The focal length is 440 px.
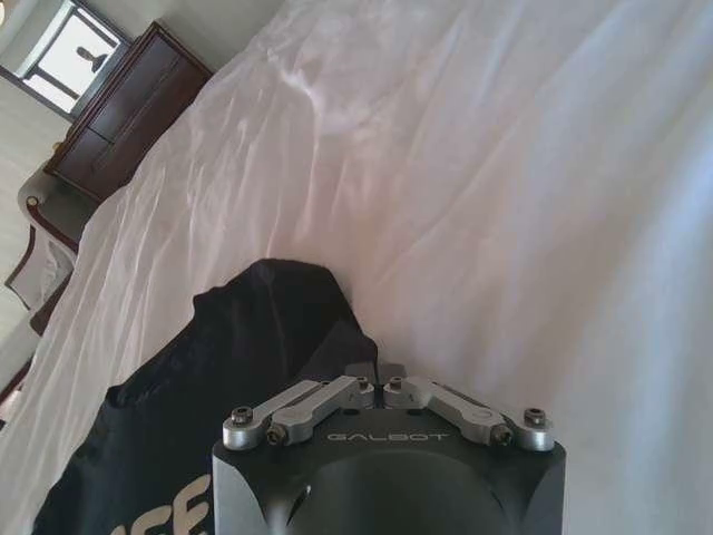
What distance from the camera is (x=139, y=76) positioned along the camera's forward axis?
256.5cm

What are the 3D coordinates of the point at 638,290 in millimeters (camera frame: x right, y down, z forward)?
(123, 8, 185)

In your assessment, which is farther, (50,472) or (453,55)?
(50,472)

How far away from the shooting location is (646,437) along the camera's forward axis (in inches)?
6.32

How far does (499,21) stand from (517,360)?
0.297 metres

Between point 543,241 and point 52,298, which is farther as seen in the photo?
point 52,298

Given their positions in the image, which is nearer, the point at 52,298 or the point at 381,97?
the point at 381,97

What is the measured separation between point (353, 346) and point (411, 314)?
0.041 meters

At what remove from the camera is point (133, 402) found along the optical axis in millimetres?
448

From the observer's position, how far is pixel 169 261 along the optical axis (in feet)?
2.134

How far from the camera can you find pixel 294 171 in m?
0.524

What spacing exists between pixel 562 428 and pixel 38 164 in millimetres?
3745

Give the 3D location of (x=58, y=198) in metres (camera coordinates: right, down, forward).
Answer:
(-1.844, -0.457, 2.719)

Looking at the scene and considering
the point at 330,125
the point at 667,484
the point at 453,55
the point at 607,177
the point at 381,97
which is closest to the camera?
the point at 667,484

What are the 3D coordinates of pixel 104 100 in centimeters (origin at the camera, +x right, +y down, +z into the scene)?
(-147.1, -101.6, 257.0)

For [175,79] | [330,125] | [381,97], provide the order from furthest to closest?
[175,79] → [330,125] → [381,97]

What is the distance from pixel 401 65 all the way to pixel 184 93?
262.4cm

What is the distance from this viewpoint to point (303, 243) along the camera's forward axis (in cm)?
42.1

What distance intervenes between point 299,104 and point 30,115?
10.330 ft

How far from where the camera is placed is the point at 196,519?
302 millimetres

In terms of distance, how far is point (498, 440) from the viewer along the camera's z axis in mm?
119

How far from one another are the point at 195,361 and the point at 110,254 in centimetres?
74.6

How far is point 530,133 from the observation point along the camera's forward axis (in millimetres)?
276
